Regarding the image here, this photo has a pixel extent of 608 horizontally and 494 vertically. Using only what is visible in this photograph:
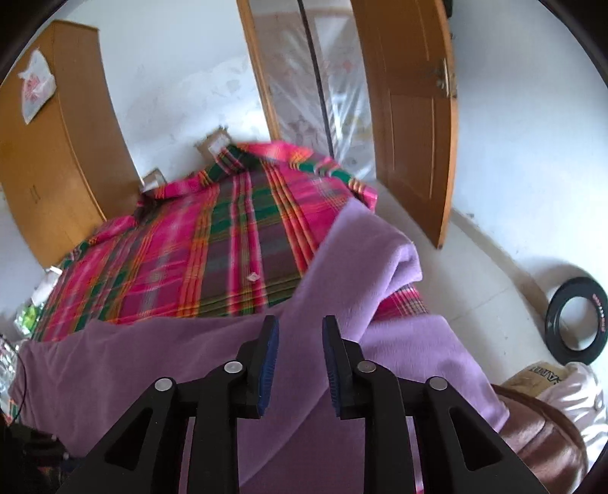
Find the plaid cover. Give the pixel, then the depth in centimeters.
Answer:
[228, 247], 30.1 centimeters

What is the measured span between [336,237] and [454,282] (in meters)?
1.039

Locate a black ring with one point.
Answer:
(578, 321)

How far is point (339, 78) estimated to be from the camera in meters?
1.367

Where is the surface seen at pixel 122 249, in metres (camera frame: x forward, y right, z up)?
(0.386, -0.377, 0.025)

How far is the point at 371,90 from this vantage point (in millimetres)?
1370

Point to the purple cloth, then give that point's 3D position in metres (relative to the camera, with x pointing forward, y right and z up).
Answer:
(190,365), at (0.153, -0.086, -0.079)

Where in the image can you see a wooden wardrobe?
(49, 160)

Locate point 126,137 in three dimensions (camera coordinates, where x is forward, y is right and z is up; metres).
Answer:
(1.064, -1.169, 0.824)

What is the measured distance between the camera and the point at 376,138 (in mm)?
1645

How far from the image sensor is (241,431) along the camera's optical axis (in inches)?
4.47

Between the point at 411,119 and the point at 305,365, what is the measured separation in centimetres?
137.4

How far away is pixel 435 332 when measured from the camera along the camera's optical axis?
0.503 feet

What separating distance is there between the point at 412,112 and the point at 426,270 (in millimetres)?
866

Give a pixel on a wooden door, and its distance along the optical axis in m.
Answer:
[410, 114], 1.018 m

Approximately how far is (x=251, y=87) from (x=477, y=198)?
148.5 cm

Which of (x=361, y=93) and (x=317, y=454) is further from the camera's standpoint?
(x=361, y=93)

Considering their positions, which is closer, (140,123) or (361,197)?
(361,197)

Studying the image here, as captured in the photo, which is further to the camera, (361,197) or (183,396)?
(361,197)

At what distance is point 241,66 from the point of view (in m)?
1.005

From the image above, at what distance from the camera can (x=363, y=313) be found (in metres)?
0.162

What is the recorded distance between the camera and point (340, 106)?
1526 millimetres
